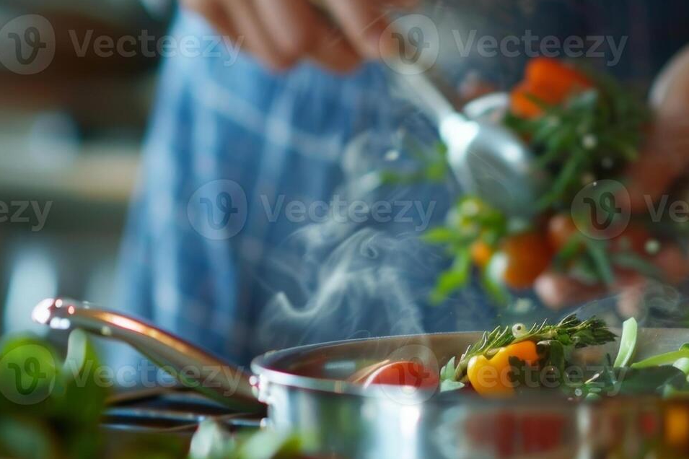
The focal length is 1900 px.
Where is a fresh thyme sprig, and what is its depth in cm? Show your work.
Pixel: (538, 333)
Endpoints: (459, 358), (607, 325)
Size in pixels = √((607 - 459)² + (358 - 325)²) = 152 px
Real size ≈ 7.1 cm
Distance = focal length · real size / size in pixels = 1900 · 7.1 / 152 = 88.8 cm
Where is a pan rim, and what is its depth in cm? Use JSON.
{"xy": [340, 387], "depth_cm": 74.4}
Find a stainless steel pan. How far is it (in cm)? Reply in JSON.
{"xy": [602, 436], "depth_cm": 71.4}
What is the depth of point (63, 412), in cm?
70.6
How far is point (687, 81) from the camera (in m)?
1.227
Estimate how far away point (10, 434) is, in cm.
68.5
